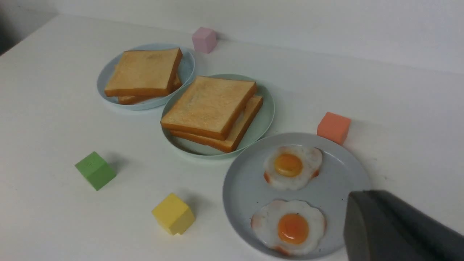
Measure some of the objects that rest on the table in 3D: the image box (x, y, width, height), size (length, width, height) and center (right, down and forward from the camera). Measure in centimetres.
- yellow block: [152, 193, 43, 42]; [3.7, 3.6, 3.6]; [-7.1, 11.1, 41.4] cm
- orange block: [317, 112, 34, 33]; [3.7, 3.6, 3.6]; [14.6, 0.3, 47.0] cm
- green block: [75, 152, 41, 39]; [3.4, 3.4, 3.5]; [-19.7, 6.1, 48.4] cm

